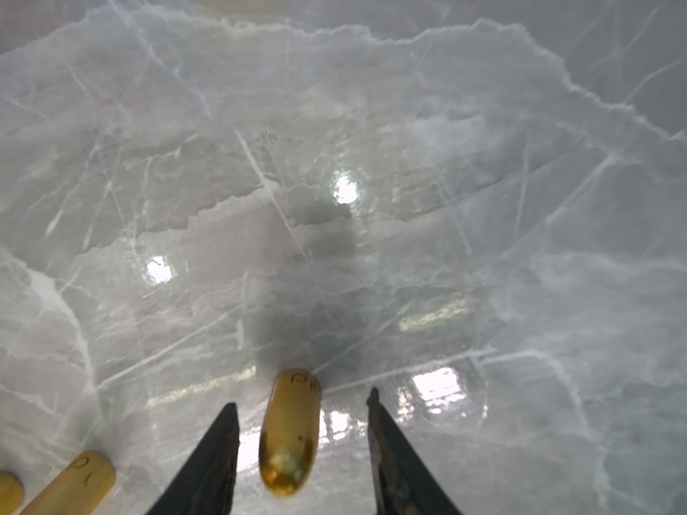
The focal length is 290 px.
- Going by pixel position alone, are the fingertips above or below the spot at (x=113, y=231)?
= below
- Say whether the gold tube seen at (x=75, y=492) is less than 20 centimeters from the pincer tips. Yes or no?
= yes
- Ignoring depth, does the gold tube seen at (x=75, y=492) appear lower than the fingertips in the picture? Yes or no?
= yes
